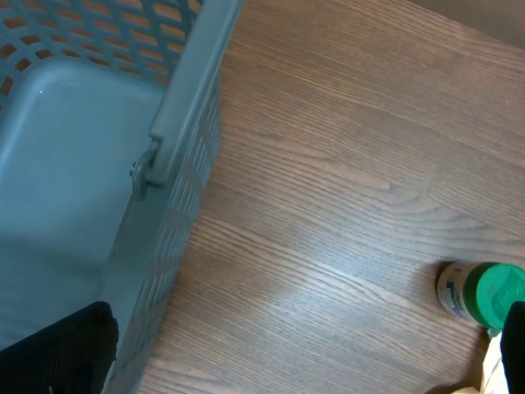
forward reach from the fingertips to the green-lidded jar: 6 inches
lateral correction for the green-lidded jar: Right 6 inches
